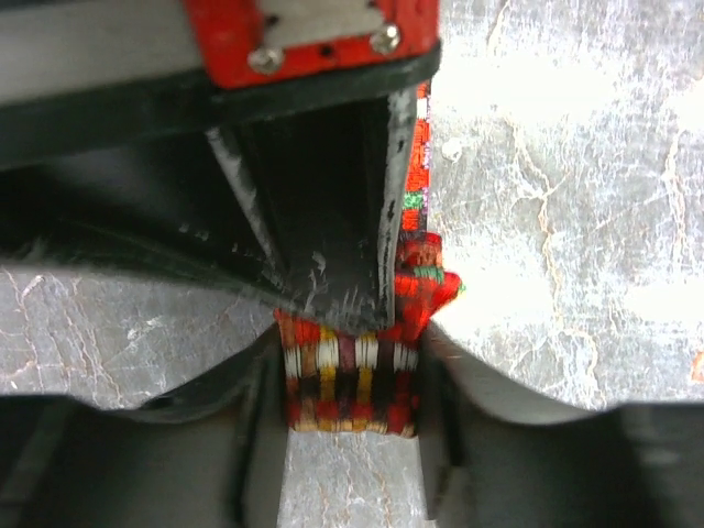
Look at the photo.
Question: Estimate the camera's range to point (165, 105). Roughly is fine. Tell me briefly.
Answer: In camera coordinates, point (165, 105) has a depth of 0.04 m.

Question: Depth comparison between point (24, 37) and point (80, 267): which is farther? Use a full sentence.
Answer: Comparing point (24, 37) with point (80, 267), the object at greater depth is point (80, 267).

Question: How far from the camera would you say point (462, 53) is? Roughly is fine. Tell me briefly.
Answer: In camera coordinates, point (462, 53) has a depth of 0.14 m.

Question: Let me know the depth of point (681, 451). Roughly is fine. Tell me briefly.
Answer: Along the camera's viewing axis, point (681, 451) is 0.03 m out.

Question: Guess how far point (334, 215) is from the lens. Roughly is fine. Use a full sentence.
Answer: The distance between the camera and point (334, 215) comes out to 0.08 m.

